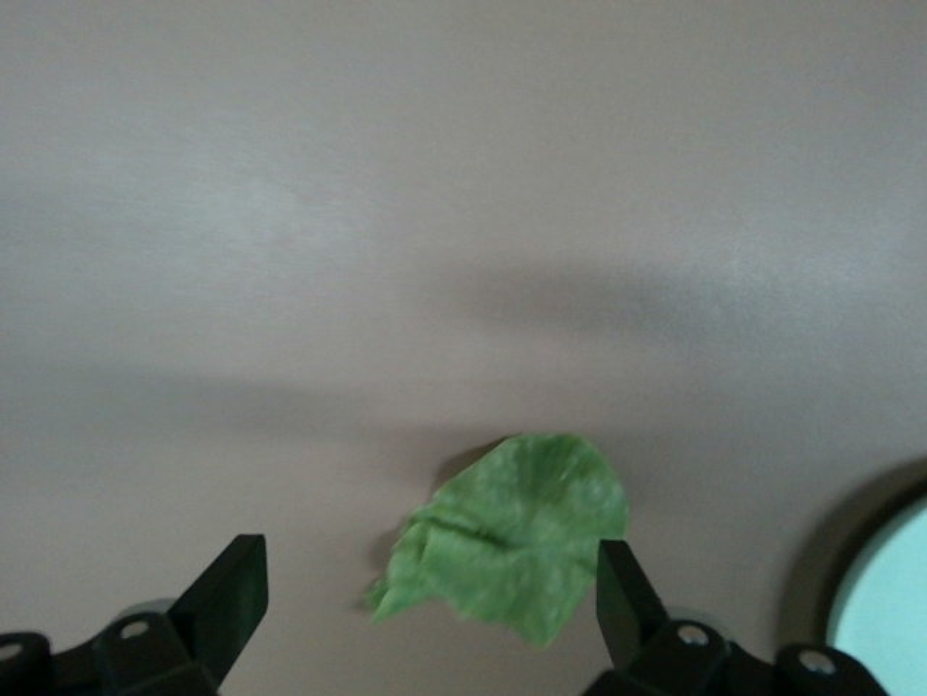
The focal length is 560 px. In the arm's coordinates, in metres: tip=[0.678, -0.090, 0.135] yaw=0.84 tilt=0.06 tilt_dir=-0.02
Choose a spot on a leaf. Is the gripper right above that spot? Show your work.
Leaf: at (507, 538)
Where the gripper would land: (438, 436)
Gap right in the image: about 0.035 m
Gap up in the image: about -0.054 m
Image right, in the arm's axes = (cos(yaw), sin(yaw)) = (cos(0.84), sin(0.84)) = (0.667, 0.745)
Image up, in the arm's axes = (-sin(yaw), cos(yaw)) = (-0.745, 0.667)
Move = gap right * image right + gap up * image up = 0.035 * (0.667, 0.745) + (-0.054) * (-0.745, 0.667) = (0.064, -0.010) m
Goal = tip + move = (0.678, -0.090) + (0.064, -0.010) = (0.742, -0.100) m
Length of the move = sqrt(0.064^2 + (-0.010)^2) = 0.065 m
Lined up (within 0.02 m)? 0.065 >= 0.02, so no
